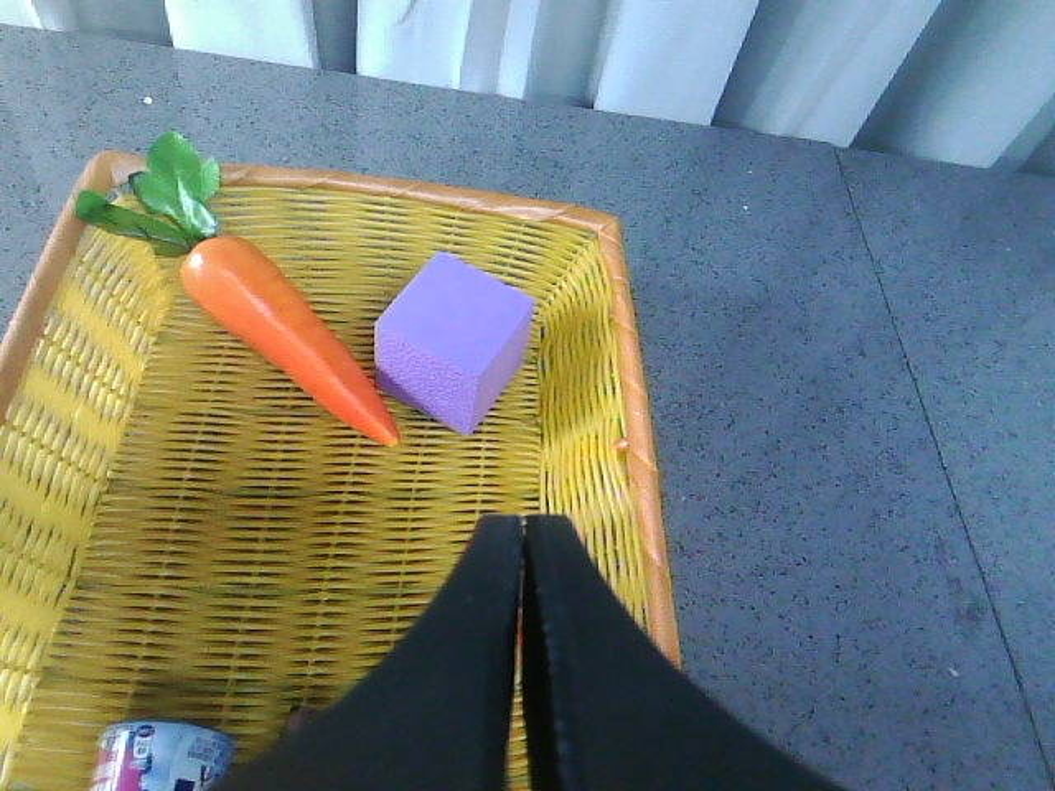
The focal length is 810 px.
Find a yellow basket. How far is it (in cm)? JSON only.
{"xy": [218, 556], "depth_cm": 37.7}
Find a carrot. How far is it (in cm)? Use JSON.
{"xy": [239, 287], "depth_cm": 40.2}
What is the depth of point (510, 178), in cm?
56.5
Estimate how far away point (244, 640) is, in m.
0.358
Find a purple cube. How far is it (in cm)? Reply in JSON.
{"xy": [452, 336], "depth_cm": 39.5}
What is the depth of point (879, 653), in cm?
42.0
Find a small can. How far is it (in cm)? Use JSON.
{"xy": [144, 753], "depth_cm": 28.6}
